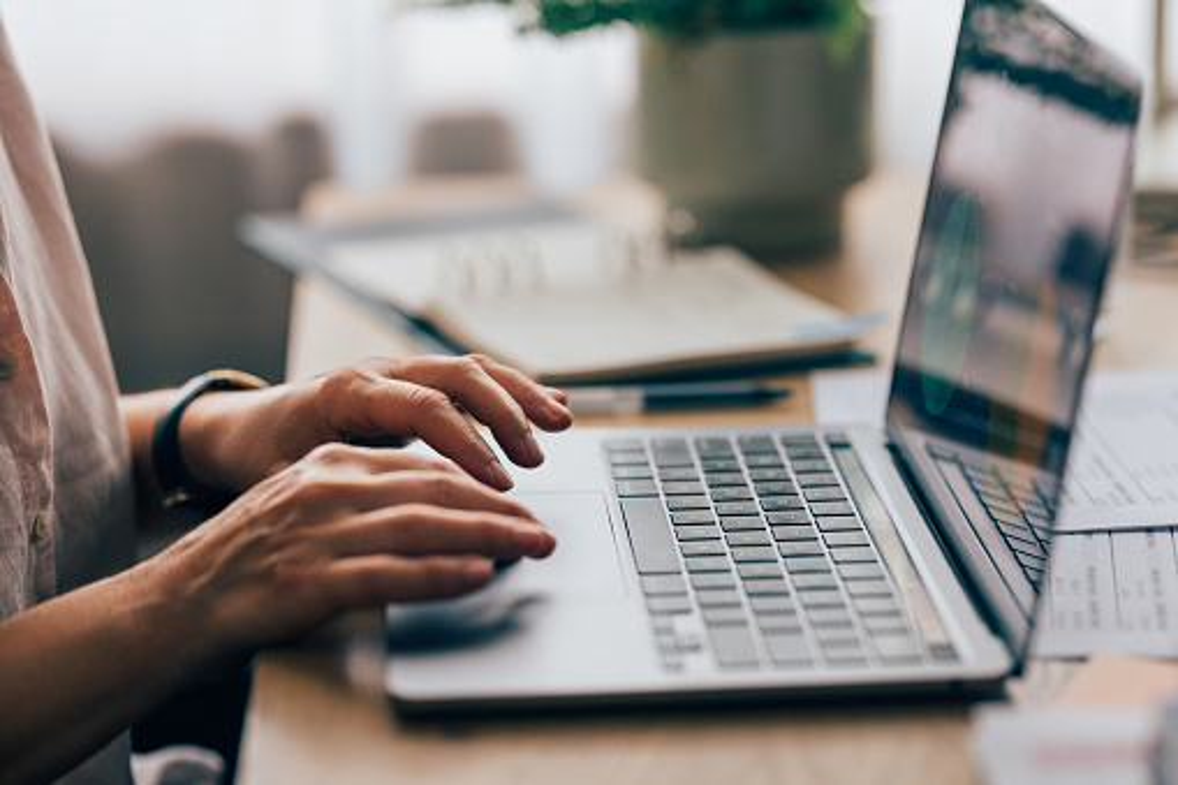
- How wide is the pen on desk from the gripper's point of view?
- 0.012 m
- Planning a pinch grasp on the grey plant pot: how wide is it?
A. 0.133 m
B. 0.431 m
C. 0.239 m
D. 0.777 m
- A
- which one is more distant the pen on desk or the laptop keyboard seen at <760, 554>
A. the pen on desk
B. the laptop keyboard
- A
